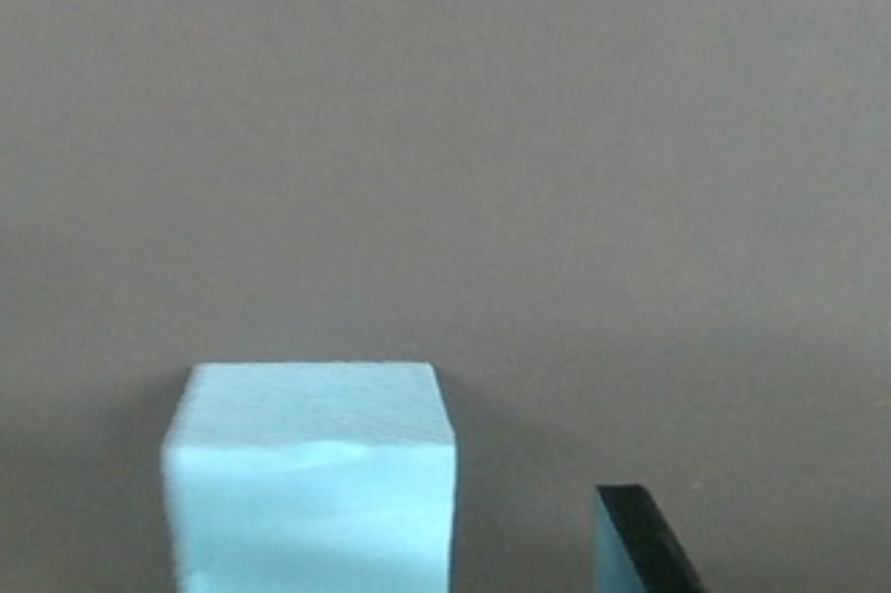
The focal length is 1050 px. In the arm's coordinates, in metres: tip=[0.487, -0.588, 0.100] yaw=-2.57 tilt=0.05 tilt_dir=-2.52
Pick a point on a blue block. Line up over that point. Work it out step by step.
Blue block: at (310, 540)
Where the gripper would land: (297, 424)
Error right in the image ≈ 0.002 m
Error up in the image ≈ -0.023 m
Image right, in the arm's axes = (cos(yaw), sin(yaw)) = (cos(-2.57), sin(-2.57)) = (-0.841, -0.541)
Image up, in the arm's axes = (-sin(yaw), cos(yaw)) = (0.541, -0.841)
Move = error right × image right + error up × image up = 0.002 × (-0.841, -0.541) + (-0.023) × (0.541, -0.841) = (-0.014, 0.018) m
Target = tip + move = (0.487, -0.588) + (-0.014, 0.018) = (0.473, -0.570) m
Length of the move = √((-0.014)² + 0.018²) = 0.023 m
Already lined up (within 0.02 m)? 0.023 ≥ 0.02, so no
